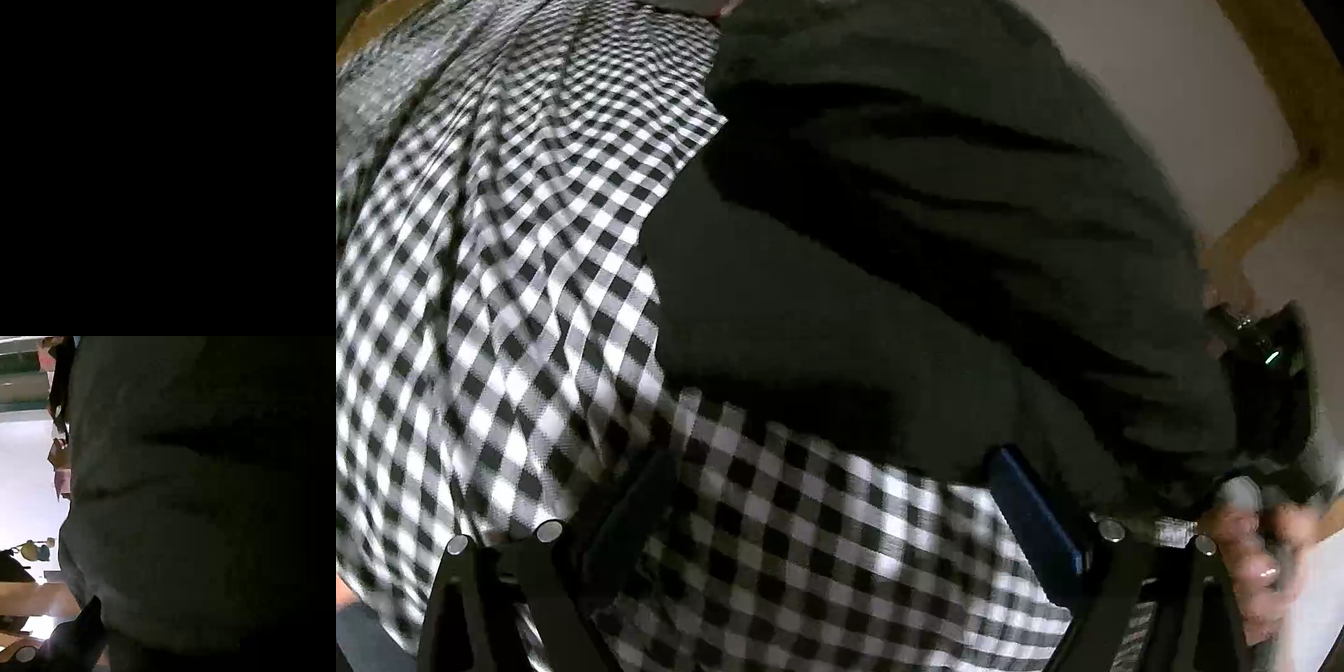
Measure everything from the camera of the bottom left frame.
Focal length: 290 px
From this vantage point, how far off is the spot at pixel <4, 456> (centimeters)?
The distance from the camera to the spot at pixel <4, 456> is 197.6 cm.
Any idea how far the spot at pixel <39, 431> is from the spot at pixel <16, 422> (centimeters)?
The direct distance between the spot at pixel <39, 431> and the spot at pixel <16, 422> works out to 23.2 cm.
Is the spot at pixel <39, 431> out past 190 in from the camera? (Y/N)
N
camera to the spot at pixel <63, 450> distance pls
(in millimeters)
The range from the camera to the spot at pixel <63, 450> is 1704 mm.
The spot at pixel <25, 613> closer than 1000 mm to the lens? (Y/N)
Y
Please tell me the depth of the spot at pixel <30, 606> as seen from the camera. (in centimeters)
Along the camera's viewing axis, the spot at pixel <30, 606> is 66.1 cm out.
